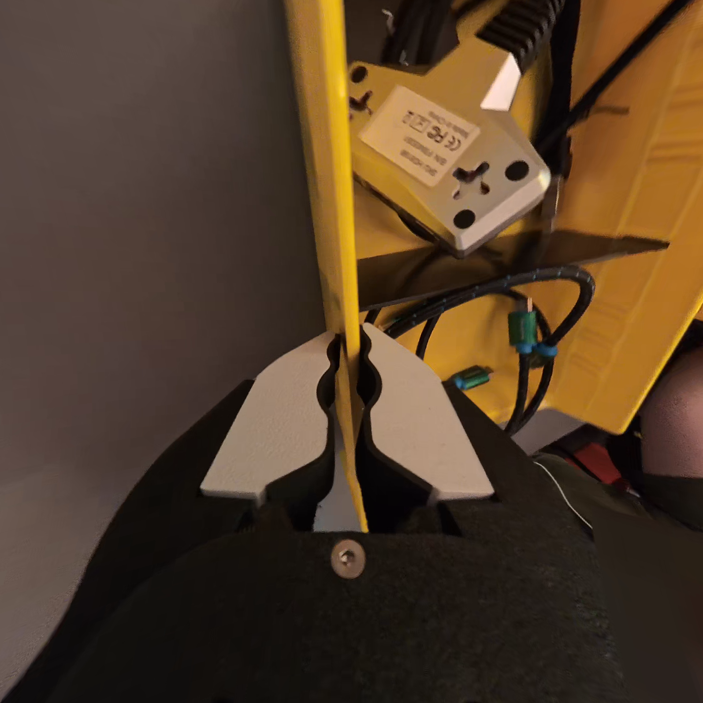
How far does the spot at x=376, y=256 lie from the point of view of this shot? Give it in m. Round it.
0.19 m
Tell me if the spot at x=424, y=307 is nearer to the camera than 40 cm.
yep
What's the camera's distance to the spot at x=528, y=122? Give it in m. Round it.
0.19 m
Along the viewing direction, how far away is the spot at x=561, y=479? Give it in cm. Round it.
46 cm
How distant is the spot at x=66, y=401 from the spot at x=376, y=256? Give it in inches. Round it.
8 in
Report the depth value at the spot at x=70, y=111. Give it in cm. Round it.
12 cm
